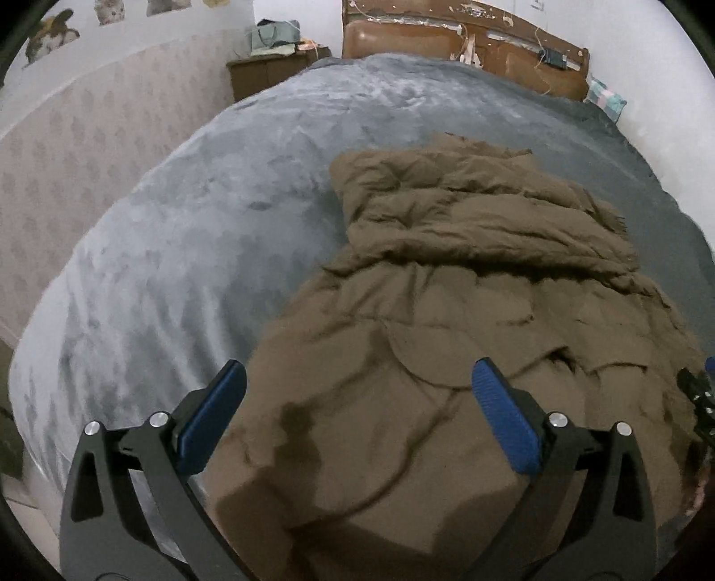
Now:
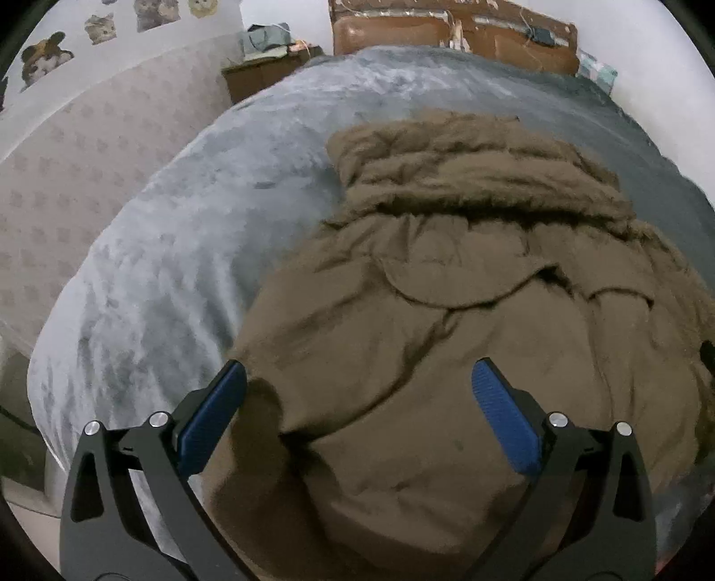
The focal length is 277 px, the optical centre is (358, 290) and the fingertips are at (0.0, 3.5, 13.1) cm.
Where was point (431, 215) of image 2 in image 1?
[439, 266]
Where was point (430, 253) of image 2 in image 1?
[436, 314]
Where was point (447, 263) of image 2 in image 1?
[453, 330]
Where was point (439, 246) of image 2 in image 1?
[445, 306]
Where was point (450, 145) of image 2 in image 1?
[464, 184]
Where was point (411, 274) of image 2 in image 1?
[416, 343]
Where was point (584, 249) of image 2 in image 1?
[590, 313]
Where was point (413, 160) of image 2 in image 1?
[424, 200]
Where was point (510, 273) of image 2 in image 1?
[519, 350]
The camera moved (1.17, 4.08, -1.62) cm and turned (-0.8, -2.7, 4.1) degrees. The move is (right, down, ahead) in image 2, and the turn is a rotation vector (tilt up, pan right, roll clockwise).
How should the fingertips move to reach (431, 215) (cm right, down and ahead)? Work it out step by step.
In image 1: (439, 266)
Lens distortion: too large to triangulate
Depth by eye: about 24.7 cm
Right of the camera: about 6.9 cm
Down from the camera: about -7.1 cm
From the fingertips = (right, down, depth) - fingertips = (6.9, -7.1, 24.7) - (0.0, 3.5, 13.1) = (6.9, -10.6, 11.6) cm
Between the fingers? no
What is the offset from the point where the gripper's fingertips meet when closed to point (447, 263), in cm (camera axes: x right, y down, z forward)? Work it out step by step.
In image 1: (453, 330)
Lens distortion: small
Without the rotation = (453, 330) rotated by (0.8, 2.7, -4.1) degrees = (470, 319)
Parallax in y = 319 - 263 = 56 px
Pixels from centre = 319 - 290 = 29 px
Depth = (focal length * move down - pixels from centre * move ahead) / parallax = (277 * 4.08 - 29 * (-1.62)) / 56 = (1130.16 - (-46.98)) / 56 = 1177.14 / 56 = 21.0 cm
Right of the camera: about 7.1 cm
Down from the camera: about -2.1 cm
From the fingertips = (right, down, depth) - fingertips = (7.1, -2.1, 21.0) - (0.0, 3.5, 13.1) = (7.1, -5.6, 7.9) cm
Between the fingers? no
